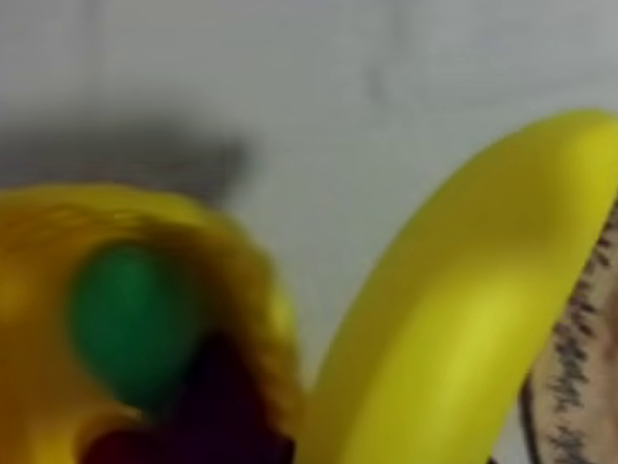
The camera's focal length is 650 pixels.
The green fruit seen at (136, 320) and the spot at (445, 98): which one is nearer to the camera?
The green fruit seen at (136, 320).
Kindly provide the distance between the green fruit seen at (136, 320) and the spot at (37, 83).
161 millimeters.
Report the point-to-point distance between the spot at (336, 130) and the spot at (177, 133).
84 millimeters.
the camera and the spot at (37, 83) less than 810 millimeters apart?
Yes.
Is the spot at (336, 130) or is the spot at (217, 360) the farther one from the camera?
The spot at (336, 130).
